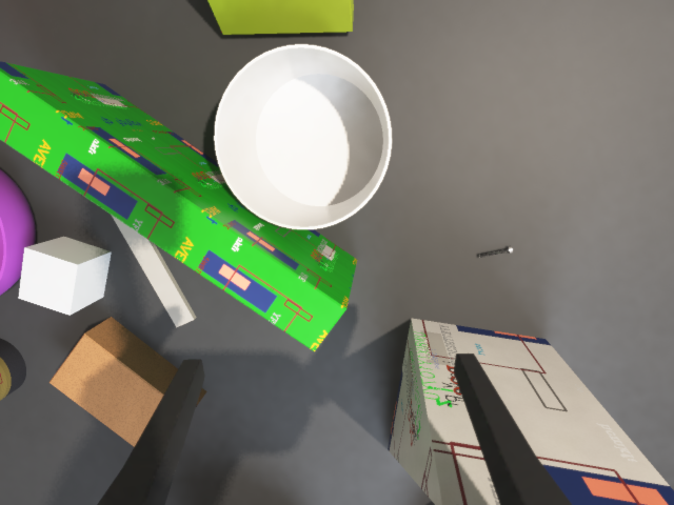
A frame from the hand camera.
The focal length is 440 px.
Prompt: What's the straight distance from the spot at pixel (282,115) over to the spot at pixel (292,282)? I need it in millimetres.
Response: 126

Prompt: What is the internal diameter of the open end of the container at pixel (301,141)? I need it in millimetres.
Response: 88

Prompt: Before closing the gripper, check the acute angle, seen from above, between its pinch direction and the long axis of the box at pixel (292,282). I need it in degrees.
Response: 35

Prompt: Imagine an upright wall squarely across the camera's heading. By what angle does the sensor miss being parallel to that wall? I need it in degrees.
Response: 75

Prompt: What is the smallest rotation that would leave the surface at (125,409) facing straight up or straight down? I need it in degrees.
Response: 0

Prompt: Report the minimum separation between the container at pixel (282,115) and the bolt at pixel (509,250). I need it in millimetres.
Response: 84

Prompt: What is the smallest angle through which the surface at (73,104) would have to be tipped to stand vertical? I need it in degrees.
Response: 0

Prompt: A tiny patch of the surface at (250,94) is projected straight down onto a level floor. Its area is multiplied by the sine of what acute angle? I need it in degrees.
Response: 2

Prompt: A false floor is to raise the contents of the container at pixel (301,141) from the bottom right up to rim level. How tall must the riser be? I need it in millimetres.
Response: 63

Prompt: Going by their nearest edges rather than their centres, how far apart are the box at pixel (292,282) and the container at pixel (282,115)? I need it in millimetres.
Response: 4

